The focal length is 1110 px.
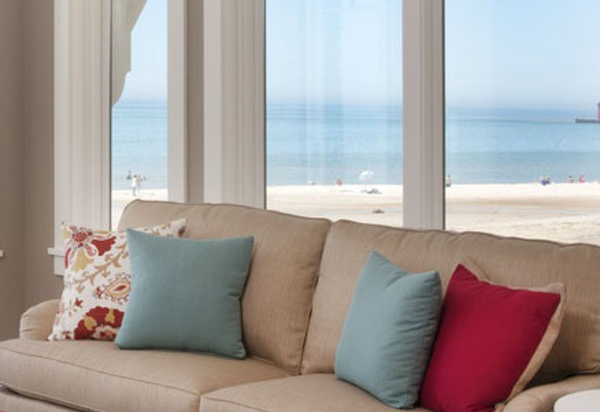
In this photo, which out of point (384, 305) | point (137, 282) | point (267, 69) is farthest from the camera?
point (267, 69)

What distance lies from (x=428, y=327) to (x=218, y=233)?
3.67ft

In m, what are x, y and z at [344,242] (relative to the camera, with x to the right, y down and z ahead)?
(0.15, 0.12, 3.82)

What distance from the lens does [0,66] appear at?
5066 mm

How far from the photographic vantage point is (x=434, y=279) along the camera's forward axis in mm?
3266

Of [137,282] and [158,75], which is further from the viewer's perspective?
[158,75]

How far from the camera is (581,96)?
398cm

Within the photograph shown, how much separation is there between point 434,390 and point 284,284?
83 cm

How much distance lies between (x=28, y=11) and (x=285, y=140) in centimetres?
149

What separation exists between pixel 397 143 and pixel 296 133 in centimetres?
46

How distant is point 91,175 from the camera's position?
16.7 ft

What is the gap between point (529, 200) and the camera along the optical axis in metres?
4.12

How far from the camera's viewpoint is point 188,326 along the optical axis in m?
3.81

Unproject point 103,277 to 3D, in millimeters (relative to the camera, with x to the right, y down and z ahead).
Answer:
(-716, 261, 4036)

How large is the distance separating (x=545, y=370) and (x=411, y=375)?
38 centimetres

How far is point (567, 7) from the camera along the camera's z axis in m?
3.98

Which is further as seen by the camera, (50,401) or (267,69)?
(267,69)

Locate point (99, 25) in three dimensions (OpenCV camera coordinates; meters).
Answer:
(-0.92, -0.83, 5.02)

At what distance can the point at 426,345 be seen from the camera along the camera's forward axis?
10.7 feet

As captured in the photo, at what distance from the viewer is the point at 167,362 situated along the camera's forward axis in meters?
3.69

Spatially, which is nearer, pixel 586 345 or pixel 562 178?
pixel 586 345

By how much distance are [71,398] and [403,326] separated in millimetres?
1213

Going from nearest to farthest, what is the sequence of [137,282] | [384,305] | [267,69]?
1. [384,305]
2. [137,282]
3. [267,69]
